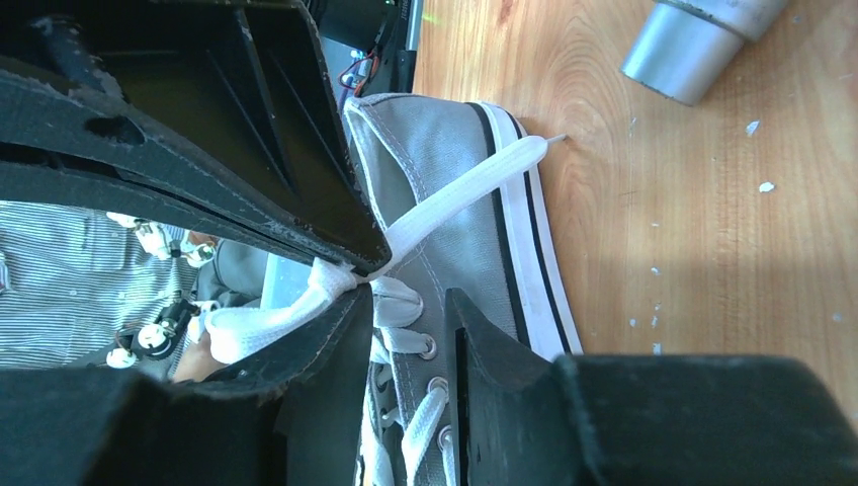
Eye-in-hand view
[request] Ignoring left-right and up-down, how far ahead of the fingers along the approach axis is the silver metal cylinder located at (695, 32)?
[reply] 3.4 cm.
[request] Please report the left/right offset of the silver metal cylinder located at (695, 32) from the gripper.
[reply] 7.7 cm right.
